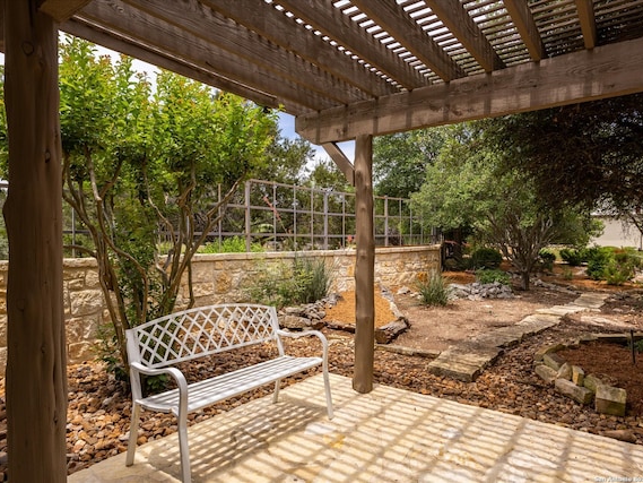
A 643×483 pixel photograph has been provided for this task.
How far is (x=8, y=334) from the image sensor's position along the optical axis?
139 centimetres

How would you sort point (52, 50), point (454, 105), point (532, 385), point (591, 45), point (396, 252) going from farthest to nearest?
point (396, 252)
point (532, 385)
point (454, 105)
point (591, 45)
point (52, 50)

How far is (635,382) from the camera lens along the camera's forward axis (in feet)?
10.4

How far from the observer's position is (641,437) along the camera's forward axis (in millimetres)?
2521

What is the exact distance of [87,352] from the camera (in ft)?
12.8

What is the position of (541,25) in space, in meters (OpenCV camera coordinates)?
(1.29, -1.27, 2.32)

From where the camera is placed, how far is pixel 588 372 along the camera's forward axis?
3371mm

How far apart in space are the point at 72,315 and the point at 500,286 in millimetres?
8230

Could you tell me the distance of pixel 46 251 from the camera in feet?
4.57

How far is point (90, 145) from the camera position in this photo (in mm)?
2598

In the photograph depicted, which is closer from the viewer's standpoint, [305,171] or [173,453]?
[173,453]

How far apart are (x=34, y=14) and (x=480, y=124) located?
13.6 feet

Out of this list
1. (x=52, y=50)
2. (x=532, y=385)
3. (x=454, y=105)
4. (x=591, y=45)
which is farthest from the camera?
(x=532, y=385)

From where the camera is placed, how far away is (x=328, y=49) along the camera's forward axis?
2574 mm

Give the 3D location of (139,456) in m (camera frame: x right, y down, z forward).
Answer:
(-1.04, 1.24, 2.33)

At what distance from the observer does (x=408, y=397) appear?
3191 millimetres

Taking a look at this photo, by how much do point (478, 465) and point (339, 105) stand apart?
277 cm

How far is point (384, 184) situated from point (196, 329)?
12291mm

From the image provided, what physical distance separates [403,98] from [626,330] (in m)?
4.71

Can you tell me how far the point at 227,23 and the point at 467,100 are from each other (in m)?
1.65

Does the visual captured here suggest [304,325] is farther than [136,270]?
Yes

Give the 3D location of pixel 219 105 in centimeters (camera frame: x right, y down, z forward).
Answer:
(-80, -106, 316)

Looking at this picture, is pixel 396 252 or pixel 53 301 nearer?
pixel 53 301
